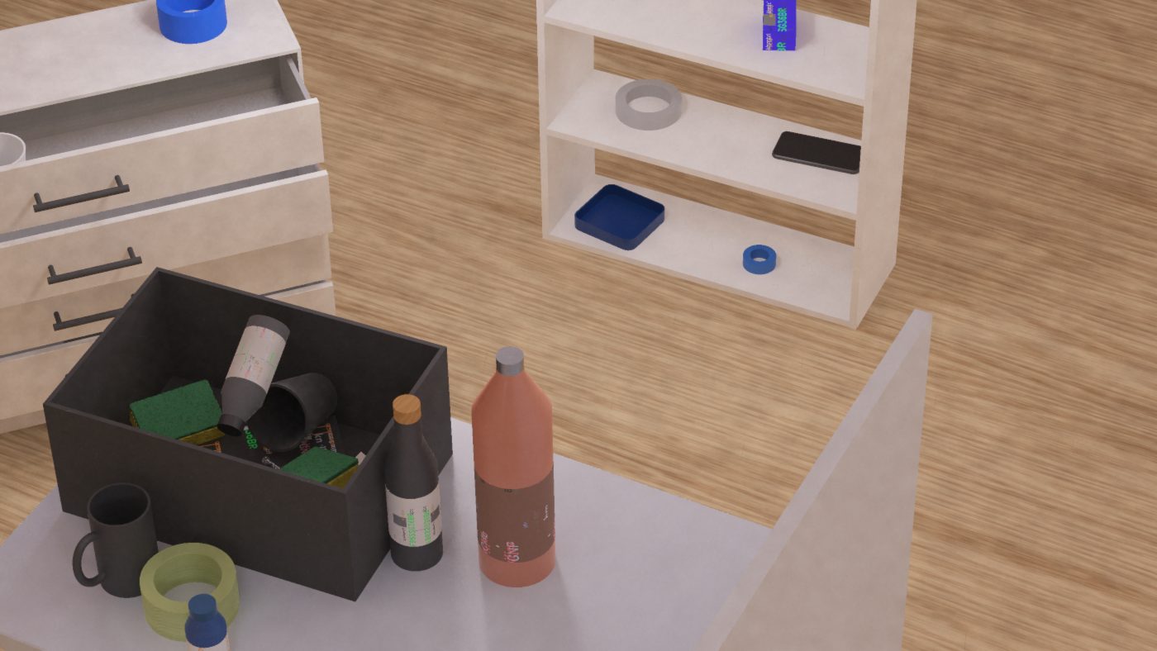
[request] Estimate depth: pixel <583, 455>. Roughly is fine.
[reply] around 14ft
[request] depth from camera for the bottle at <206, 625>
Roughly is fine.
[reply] around 10ft
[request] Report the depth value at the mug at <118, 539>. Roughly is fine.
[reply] around 10ft
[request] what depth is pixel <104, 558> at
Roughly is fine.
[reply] around 10ft
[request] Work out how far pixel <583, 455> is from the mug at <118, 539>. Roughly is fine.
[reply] around 4ft
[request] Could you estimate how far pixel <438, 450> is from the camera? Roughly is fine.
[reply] around 11ft
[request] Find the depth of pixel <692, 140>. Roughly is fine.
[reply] around 15ft
